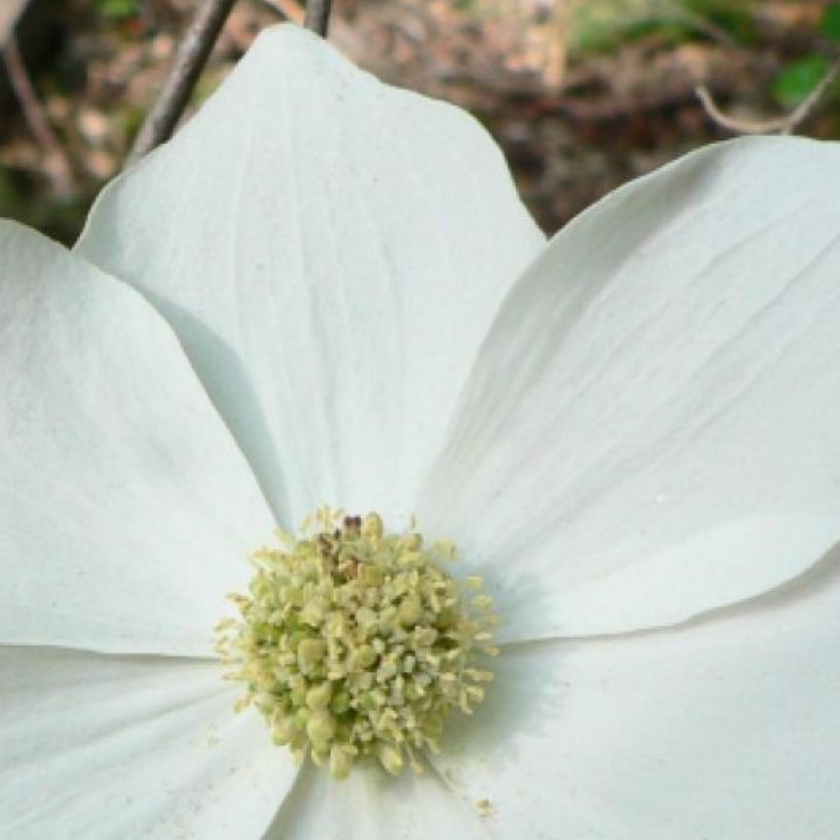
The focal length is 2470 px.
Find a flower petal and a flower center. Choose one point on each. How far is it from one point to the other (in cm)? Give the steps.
Flower petal: at (781, 746), depth ~ 20.9 cm
Flower center: at (358, 644), depth ~ 22.4 cm
Difference across the image ~ 3.7 cm
Depth difference = 22.4 - 20.9 = 1.5 cm
Total distance = sqrt(difference across the image**2 + depth difference**2) = sqrt(3.7**2 + 1.5**2) = 4.0 cm
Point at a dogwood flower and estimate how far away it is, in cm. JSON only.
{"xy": [363, 676], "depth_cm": 22.5}
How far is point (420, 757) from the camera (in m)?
0.229
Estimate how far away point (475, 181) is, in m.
0.222
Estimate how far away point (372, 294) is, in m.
0.229
